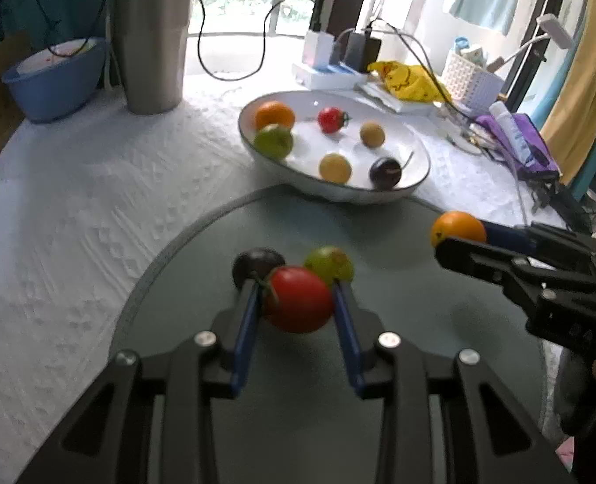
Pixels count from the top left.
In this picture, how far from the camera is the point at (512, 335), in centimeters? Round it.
Somewhere near 15 cm.
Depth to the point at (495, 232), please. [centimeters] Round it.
Its depth is about 14 cm.
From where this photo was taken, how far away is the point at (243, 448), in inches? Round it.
About 4 in from the camera.
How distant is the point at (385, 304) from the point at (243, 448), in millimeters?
They're about 115 mm apart.
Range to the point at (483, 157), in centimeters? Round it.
Somewhere near 33 cm.
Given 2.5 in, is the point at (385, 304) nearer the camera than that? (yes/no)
No
